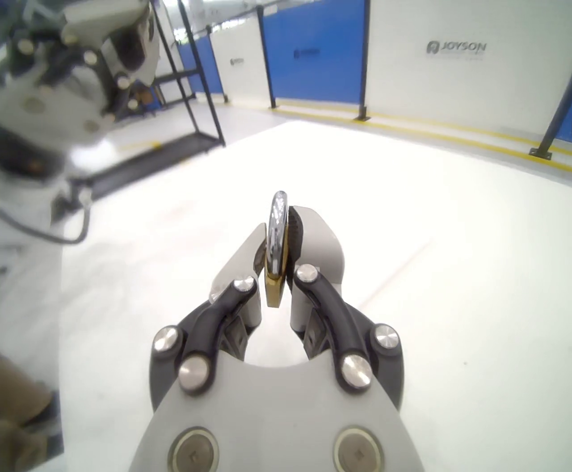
**Question:** Tell me the distance between the camera and the point at (260, 99). (in m) Answer in JSON.
**Answer:** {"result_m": 3.36}

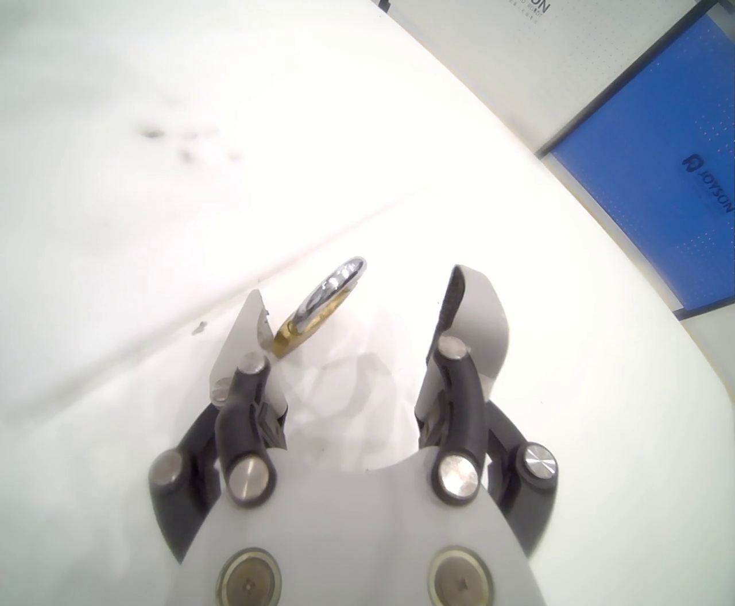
**Question:** Tell me the distance between the camera and the point at (436, 201). (in m) Answer in JSON.
**Answer:** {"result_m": 0.25}

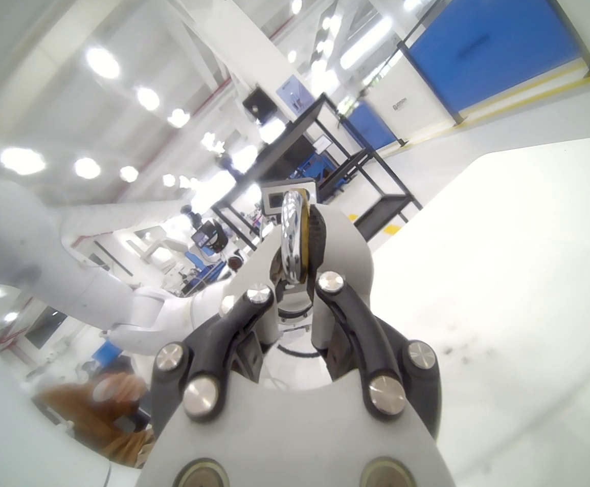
**Question:** Tell me the distance between the camera and the point at (339, 83). (in m) Answer in JSON.
**Answer:** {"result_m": 4.67}

